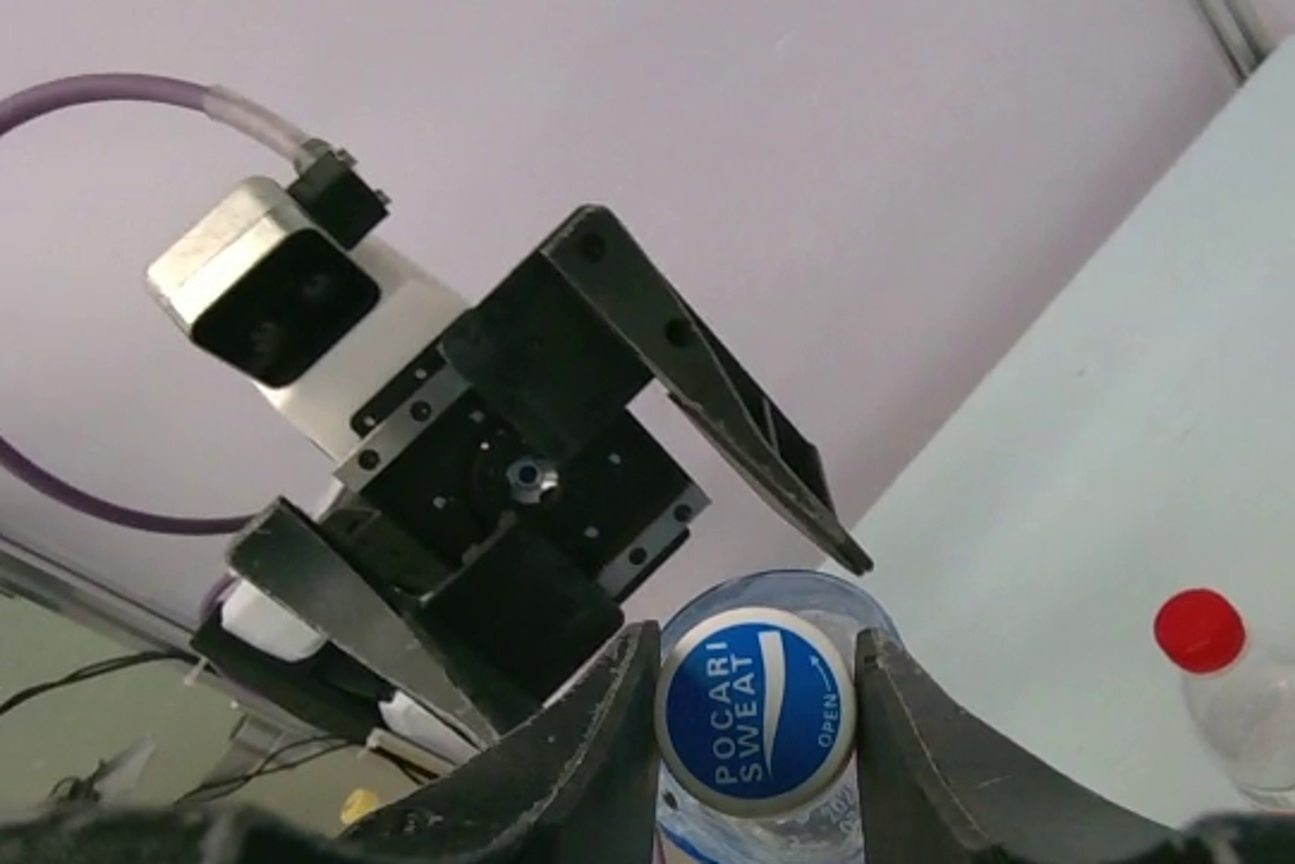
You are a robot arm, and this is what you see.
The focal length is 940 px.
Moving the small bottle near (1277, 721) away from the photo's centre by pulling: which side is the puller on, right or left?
right
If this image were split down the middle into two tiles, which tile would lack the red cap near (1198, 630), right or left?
left
